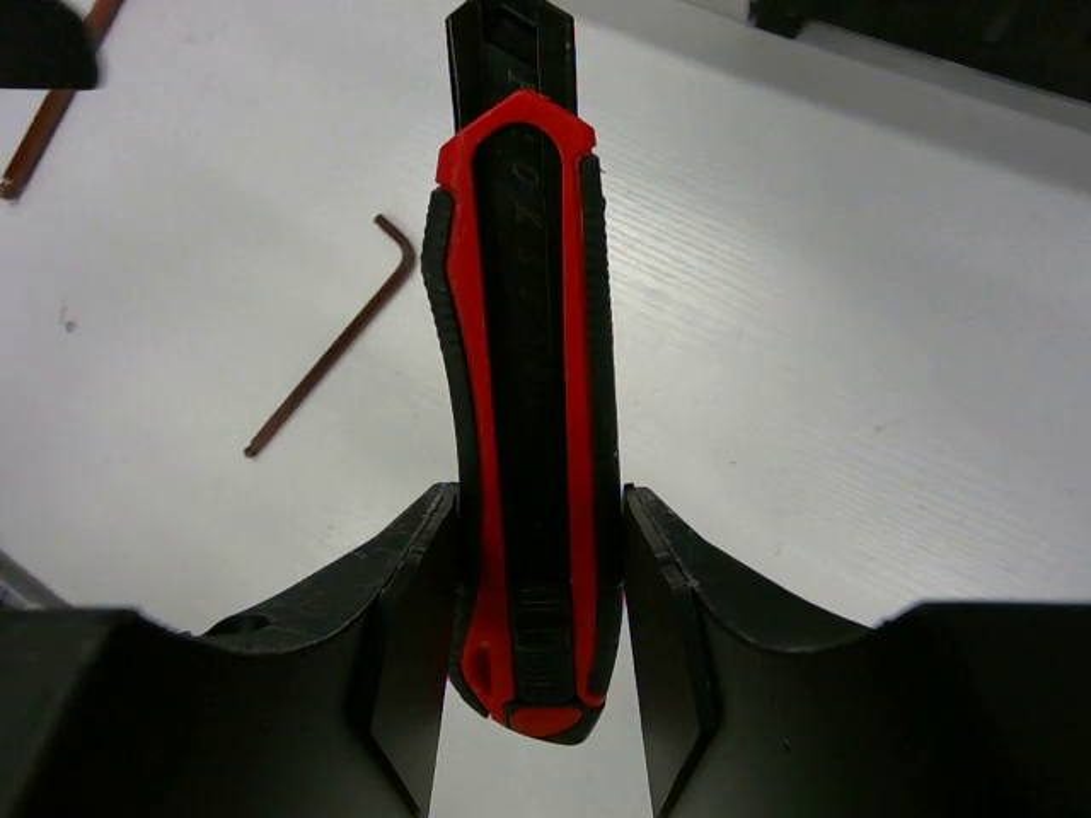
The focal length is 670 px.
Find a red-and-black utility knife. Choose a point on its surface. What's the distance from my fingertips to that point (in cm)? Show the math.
Where the fingertips would meet: pixel (539, 500), depth ≈ 14.9 cm
Red-and-black utility knife: pixel (513, 259), depth ≈ 11.6 cm
Ahead = object depth - fingertip depth = 11.6 - 14.9 = -3.3 cm
Right of the fingertips ≈ -0.4 cm
Down from the fingertips ≈ -4.6 cm
Distance = √(ahead² + right² + down²) = √((-3.3)² + (-0.4)² + (-4.6)²) = 5.7 cm
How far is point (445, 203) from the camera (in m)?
0.113
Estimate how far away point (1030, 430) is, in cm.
27.3
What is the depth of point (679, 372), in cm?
31.0
